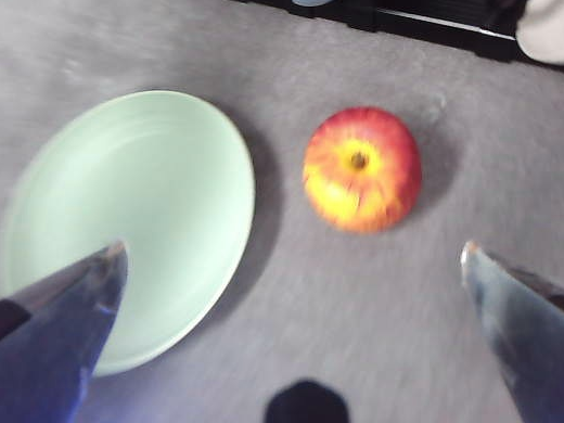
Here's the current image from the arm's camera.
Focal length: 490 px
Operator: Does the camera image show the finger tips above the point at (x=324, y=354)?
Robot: Yes
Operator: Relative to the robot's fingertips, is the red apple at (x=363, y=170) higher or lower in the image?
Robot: Higher
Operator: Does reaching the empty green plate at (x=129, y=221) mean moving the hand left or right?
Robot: Left
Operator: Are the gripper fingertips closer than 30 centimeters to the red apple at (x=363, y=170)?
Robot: Yes
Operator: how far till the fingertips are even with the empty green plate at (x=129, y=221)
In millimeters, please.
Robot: ~212 millimeters
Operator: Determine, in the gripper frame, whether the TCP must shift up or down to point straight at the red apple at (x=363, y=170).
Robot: Down
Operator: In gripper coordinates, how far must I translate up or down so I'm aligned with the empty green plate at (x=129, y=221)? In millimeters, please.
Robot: 104 millimeters down
